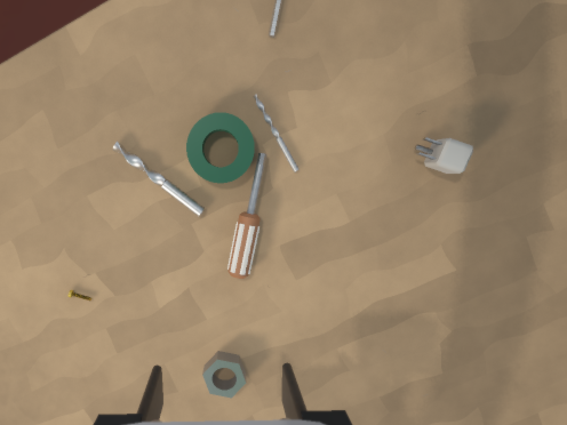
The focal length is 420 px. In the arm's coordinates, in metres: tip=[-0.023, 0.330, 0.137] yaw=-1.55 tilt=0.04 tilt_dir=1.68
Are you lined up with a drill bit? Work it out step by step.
Drill bit: at (161, 182)
Going straight down, the gripper lands at: (233, 260)
Error right in the image ≈ -0.065 m
Error up in the image ≈ 0.071 m
Image right, in the arm's axes = (cos(yaw), sin(yaw)) = (cos(-1.55), sin(-1.55)) = (0.021, -1.000)
Image up, in the arm's axes = (-sin(yaw), cos(yaw)) = (1.000, 0.021)
Move = error right × image right + error up × image up = -0.065 × (0.021, -1.000) + 0.071 × (1.000, 0.021) = (0.070, 0.066) m
New position = tip + move = (-0.023, 0.330) + (0.070, 0.066) = (0.047, 0.396) m
Length of the move = √(0.070² + 0.066²) = 0.096 m
Lined up (within 0.02 m)? 0.096 ≥ 0.02, so no
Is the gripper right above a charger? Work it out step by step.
Charger: at (446, 154)
Going straight down, the gripper lands at: (233, 260)
Error right in the image ≈ 0.179 m
Error up in the image ≈ 0.091 m
Image right, in the arm's axes = (cos(yaw), sin(yaw)) = (cos(-1.55), sin(-1.55)) = (0.021, -1.000)
Image up, in the arm's axes = (-sin(yaw), cos(yaw)) = (1.000, 0.021)
Move = error right × image right + error up × image up = 0.179 × (0.021, -1.000) + 0.091 × (1.000, 0.021) = (0.095, -0.177) m
New position = tip + move = (-0.023, 0.330) + (0.095, -0.177) = (0.072, 0.153) m
Length of the move = √(0.095² + (-0.177)²) = 0.201 m
Lined up (within 0.02 m)? 0.201 ≥ 0.02, so no
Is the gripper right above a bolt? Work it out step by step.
Bolt: at (78, 295)
Going straight down, the gripper lands at: (233, 260)
Error right in the image ≈ -0.155 m
Error up in the image ≈ -0.038 m
Image right, in the arm's axes = (cos(yaw), sin(yaw)) = (cos(-1.55), sin(-1.55)) = (0.021, -1.000)
Image up, in the arm's axes = (-sin(yaw), cos(yaw)) = (1.000, 0.021)
Move = error right × image right + error up × image up = -0.155 × (0.021, -1.000) + (-0.038) × (1.000, 0.021) = (-0.041, 0.154) m
New position = tip + move = (-0.023, 0.330) + (-0.041, 0.154) = (-0.064, 0.484) m
Length of the move = √((-0.041)² + 0.154²) = 0.159 m
Lined up (within 0.02 m)? 0.159 ≥ 0.02, so no
